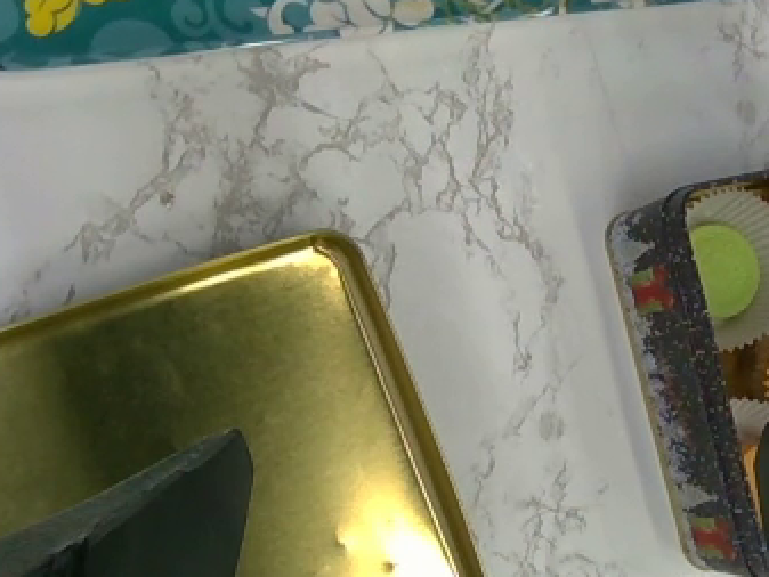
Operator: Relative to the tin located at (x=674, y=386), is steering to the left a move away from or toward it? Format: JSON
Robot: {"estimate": "away from"}
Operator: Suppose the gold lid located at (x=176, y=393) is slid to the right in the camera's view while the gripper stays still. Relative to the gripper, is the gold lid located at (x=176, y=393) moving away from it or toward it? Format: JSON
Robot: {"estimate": "toward it"}
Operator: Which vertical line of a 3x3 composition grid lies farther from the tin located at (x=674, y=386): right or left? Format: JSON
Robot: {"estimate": "left"}
